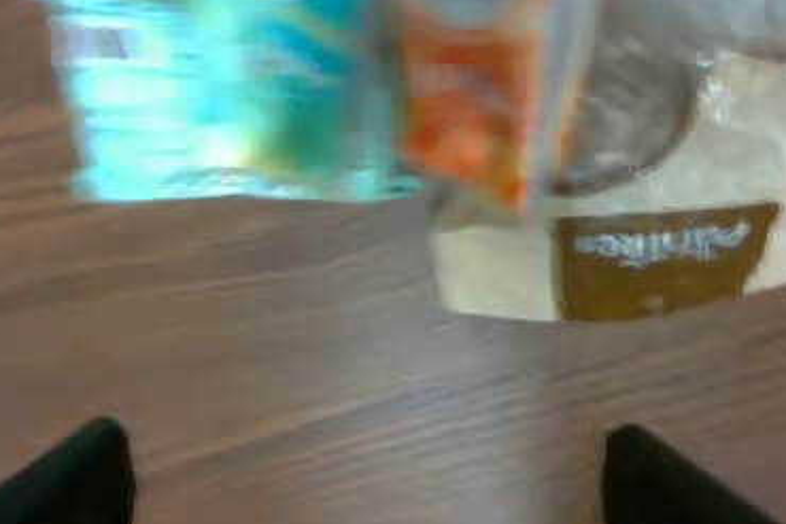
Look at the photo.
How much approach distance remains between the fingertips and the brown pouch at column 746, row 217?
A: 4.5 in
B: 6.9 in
A
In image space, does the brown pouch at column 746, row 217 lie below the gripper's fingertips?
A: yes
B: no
B
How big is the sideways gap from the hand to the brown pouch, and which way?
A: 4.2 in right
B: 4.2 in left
A
